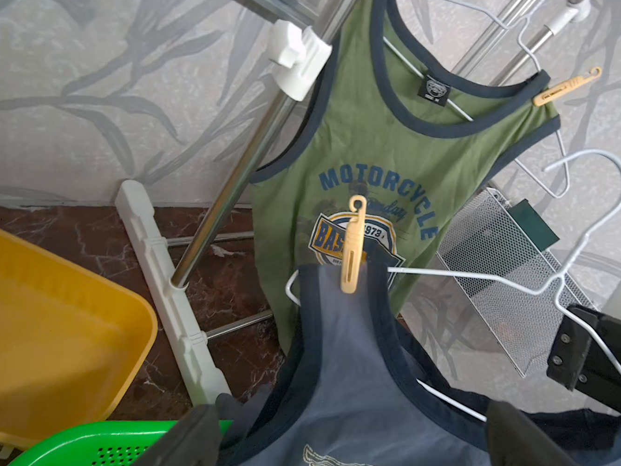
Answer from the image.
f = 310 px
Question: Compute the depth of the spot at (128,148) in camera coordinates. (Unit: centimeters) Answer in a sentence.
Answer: Seen from the camera, the spot at (128,148) lies at a depth of 52.9cm.

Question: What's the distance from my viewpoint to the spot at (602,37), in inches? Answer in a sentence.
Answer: The depth of the spot at (602,37) is 22.2in.

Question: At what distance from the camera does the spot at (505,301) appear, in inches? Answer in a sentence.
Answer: From the viewpoint of this photo, the spot at (505,301) is 24.9in away.

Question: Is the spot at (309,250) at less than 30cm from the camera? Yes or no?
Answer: No.

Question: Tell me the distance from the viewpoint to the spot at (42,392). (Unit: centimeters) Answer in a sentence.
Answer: The spot at (42,392) is at a depth of 37.1cm.

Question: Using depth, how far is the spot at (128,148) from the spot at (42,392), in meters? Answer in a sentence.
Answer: Between the spot at (128,148) and the spot at (42,392), the distance is 0.323m.

